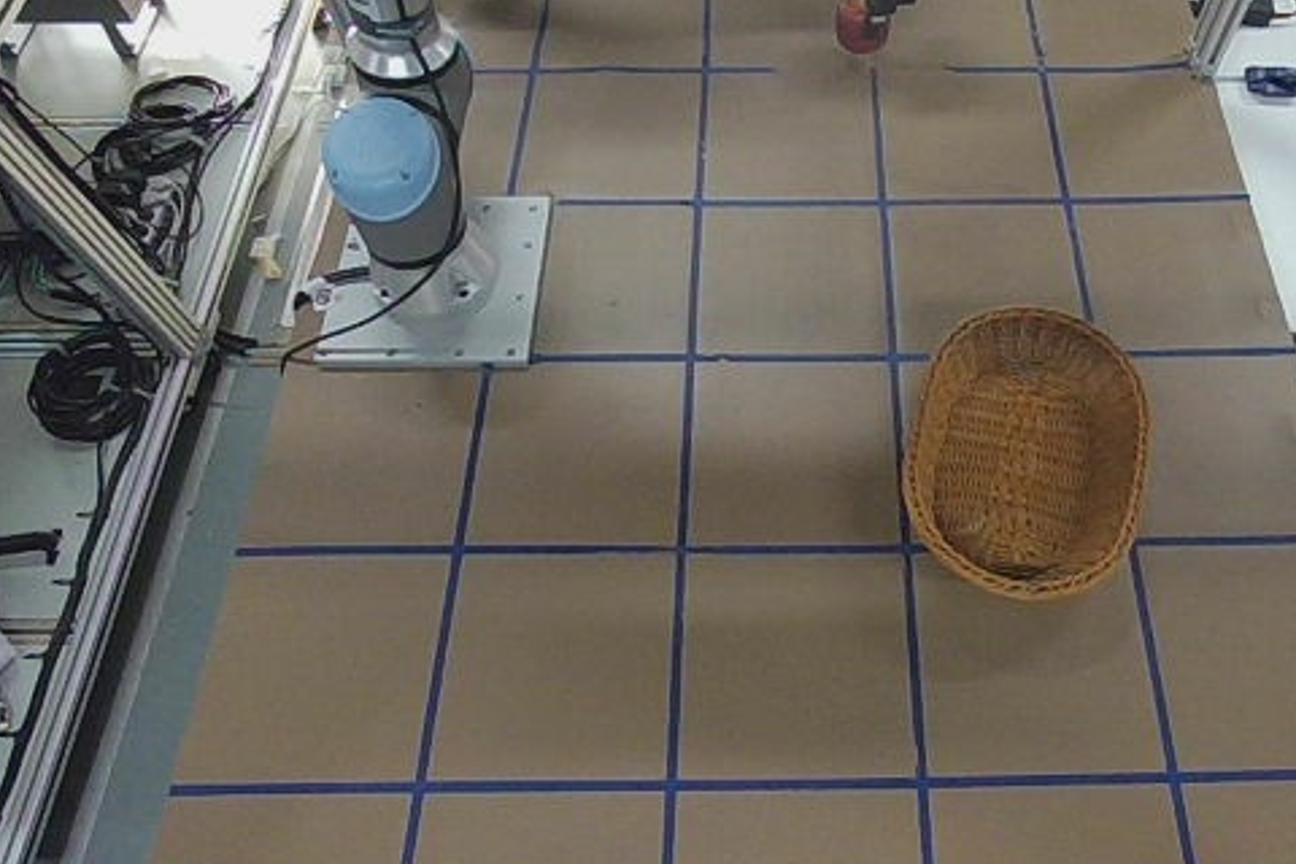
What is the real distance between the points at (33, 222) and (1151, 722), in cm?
178.5
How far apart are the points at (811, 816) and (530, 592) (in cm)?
36.4
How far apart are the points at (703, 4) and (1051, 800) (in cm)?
118.7
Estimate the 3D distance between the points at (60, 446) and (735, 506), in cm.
152.1
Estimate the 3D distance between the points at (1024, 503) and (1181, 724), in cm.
26.2
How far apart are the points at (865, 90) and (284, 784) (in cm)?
109.5
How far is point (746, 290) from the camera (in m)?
1.234
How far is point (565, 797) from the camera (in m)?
0.940
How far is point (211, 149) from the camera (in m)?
2.226
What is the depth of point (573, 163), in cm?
133.2
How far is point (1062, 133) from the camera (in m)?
1.355
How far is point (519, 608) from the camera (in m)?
1.033
